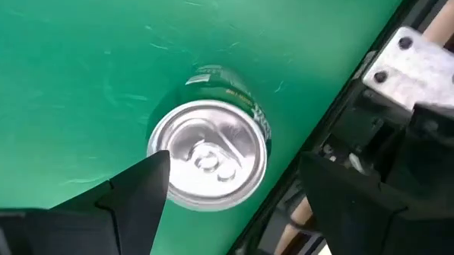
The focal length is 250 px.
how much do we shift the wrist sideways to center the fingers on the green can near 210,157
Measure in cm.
left: 1.2
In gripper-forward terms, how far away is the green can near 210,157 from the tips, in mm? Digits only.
6
